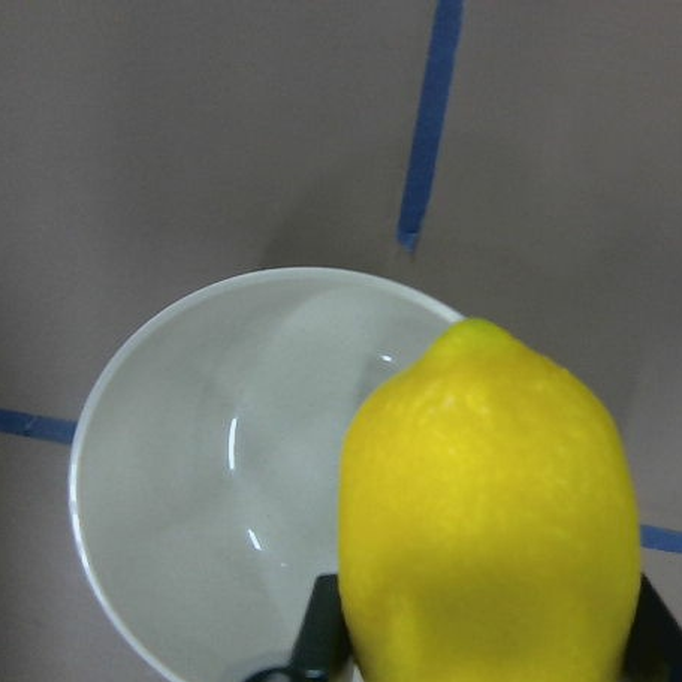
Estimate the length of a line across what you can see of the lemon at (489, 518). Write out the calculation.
Actual span ≈ 5.9 cm
Edges: (340, 518), (636, 518)
Apparent span = 636 − 340 = 296 px
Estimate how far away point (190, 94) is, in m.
0.252
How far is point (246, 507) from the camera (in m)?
0.273
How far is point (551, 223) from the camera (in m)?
0.257
